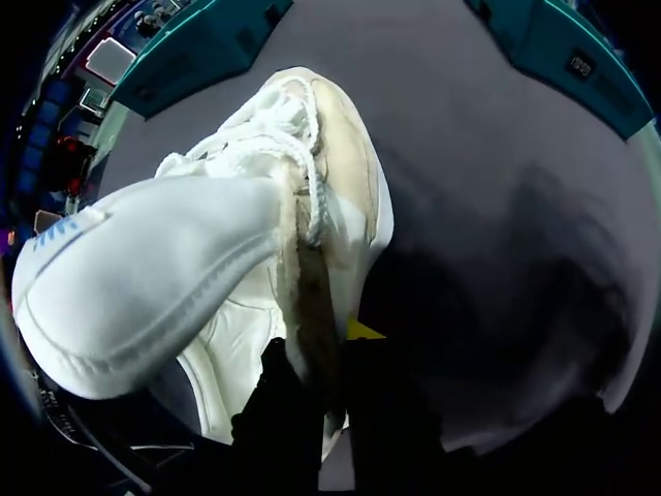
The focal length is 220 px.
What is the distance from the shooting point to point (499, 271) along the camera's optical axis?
0.144 meters

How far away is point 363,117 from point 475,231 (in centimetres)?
14.8

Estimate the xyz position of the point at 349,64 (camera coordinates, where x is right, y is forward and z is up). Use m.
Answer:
(0.018, 0.205, 0.210)

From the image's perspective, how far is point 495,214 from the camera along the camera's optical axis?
0.493ft

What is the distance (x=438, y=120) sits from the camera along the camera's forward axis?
0.172m

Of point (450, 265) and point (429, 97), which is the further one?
point (429, 97)

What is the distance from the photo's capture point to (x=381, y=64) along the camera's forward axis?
0.641 ft

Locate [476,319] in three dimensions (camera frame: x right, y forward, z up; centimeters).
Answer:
(11.7, 14.4, -6.8)

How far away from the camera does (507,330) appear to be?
134mm

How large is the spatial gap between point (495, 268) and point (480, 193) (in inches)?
2.54

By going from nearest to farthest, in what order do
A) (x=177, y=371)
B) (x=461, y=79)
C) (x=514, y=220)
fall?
(x=514, y=220) < (x=461, y=79) < (x=177, y=371)

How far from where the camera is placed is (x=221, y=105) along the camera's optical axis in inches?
9.78

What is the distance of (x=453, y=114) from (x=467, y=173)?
0.219 feet

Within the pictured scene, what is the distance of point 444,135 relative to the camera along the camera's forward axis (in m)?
0.169

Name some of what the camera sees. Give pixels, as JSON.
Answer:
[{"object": "shoe", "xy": [195, 269]}]

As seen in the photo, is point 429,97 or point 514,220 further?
point 429,97

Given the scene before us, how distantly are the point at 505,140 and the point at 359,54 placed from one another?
201mm

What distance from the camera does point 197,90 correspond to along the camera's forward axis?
0.924 ft
